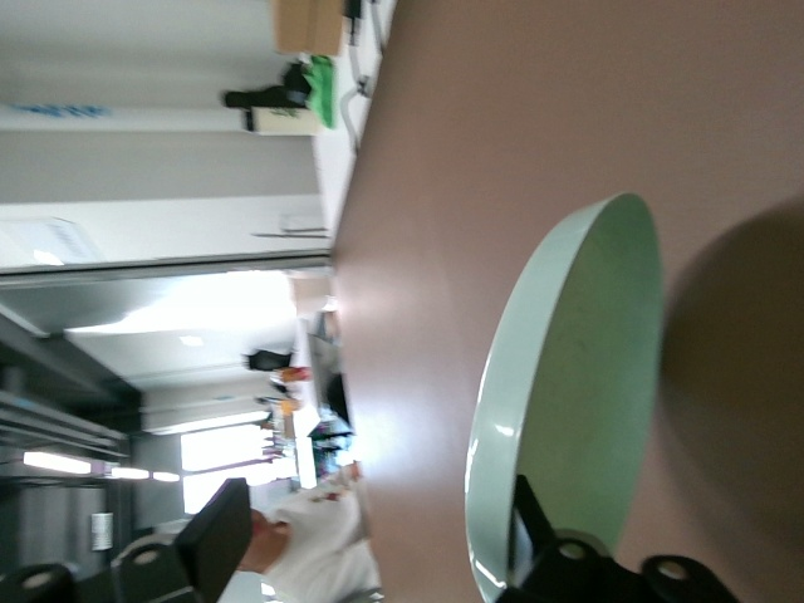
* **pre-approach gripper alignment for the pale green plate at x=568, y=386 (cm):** 7 to the right, 3 up
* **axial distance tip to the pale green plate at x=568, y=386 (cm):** 3
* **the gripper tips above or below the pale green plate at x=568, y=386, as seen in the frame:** below
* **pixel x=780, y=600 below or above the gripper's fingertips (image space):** below
